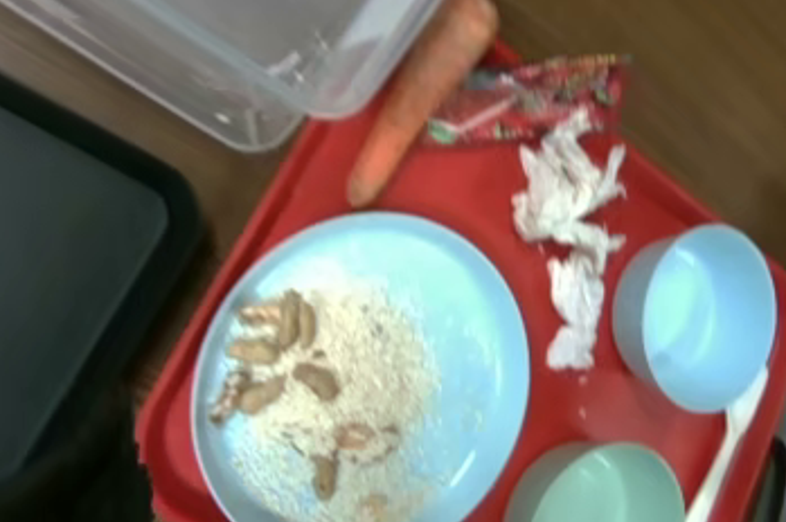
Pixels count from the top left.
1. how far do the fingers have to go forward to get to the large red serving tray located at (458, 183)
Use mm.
319 mm
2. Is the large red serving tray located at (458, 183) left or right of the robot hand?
Left
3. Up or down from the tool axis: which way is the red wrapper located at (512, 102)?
Down
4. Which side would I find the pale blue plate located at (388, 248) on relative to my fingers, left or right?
Left
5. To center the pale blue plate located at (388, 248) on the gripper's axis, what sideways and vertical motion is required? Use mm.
Left 59 mm / down 121 mm
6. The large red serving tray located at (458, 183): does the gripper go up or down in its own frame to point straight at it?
Down
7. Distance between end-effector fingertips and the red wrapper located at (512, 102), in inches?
14 in
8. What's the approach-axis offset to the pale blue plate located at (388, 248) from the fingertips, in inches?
11 in
